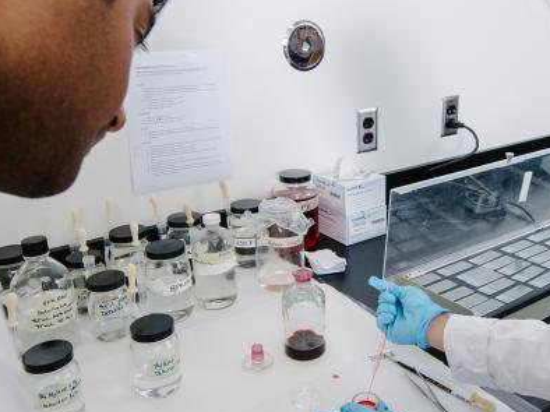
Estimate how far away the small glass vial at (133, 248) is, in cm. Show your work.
Opposite edges: (108, 234), (161, 234)
Actual size ≈ 10.2 cm
Size in pixels = 161 − 108 = 53 px
Focal length ≈ 610 px
Distance = focal length × actual size ÷ size in pixels = 610 × 10.2 ÷ 53 = 117.4 cm
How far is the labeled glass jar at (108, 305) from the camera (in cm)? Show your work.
Opposite edges: (110, 268), (110, 342)
Actual size ≈ 12.6 cm
Size in pixels = 342 − 268 = 74 px
Distance = focal length × actual size ÷ size in pixels = 610 × 12.6 ÷ 74 = 103.9 cm
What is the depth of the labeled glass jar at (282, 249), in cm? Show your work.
Opposite edges: (282, 196), (282, 290)
Actual size ≈ 20.3 cm
Size in pixels = 290 − 196 = 94 px
Distance = focal length × actual size ÷ size in pixels = 610 × 20.3 ÷ 94 = 131.7 cm
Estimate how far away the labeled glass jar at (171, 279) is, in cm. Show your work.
Opposite edges: (169, 238), (177, 321)
Actual size ≈ 15.0 cm
Size in pixels = √((177 − 169)² + (321 − 238)²) = 83 px
Distance = focal length × actual size ÷ size in pixels = 610 × 15.0 ÷ 83 = 110.2 cm
